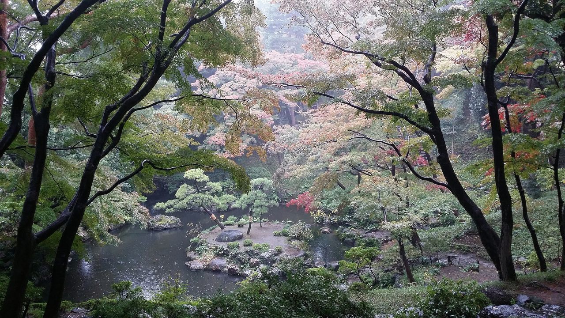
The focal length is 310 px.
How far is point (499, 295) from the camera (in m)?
4.109
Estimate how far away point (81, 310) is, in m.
5.020
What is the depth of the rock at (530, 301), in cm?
384.8
